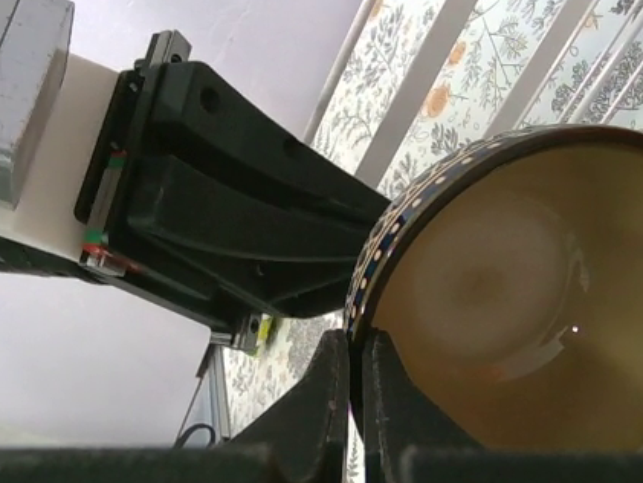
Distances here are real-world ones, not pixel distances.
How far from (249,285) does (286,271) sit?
15mm

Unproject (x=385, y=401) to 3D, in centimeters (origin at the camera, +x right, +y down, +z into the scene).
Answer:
(1.0, 2.5, 9.4)

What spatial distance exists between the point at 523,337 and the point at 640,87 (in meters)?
0.178

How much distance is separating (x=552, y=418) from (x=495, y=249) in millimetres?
55

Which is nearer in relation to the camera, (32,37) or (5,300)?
(32,37)

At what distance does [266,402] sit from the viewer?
0.656m

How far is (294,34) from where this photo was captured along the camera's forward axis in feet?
2.481

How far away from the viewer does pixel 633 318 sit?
0.557ft

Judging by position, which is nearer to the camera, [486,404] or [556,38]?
[486,404]

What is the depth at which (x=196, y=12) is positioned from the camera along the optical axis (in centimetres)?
72.7

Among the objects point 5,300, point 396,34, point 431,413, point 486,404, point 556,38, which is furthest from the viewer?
point 5,300

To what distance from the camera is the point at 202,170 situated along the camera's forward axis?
191 millimetres

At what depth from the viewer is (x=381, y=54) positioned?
632 mm

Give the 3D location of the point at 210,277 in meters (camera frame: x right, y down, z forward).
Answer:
(-0.036, 0.012, 0.200)

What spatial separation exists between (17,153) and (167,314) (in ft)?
2.625

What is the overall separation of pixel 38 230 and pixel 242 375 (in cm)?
62.2

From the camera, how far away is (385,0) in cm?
66.5

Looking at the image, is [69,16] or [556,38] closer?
[69,16]

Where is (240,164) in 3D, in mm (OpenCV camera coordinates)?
(-25, -24, 188)

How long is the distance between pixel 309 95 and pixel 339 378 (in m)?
0.719

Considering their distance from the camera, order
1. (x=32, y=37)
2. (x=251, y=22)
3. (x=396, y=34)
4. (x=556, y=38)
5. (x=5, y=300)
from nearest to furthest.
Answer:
(x=32, y=37), (x=556, y=38), (x=396, y=34), (x=251, y=22), (x=5, y=300)

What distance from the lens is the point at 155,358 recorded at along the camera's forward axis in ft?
3.073

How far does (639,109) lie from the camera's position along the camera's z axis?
284 millimetres
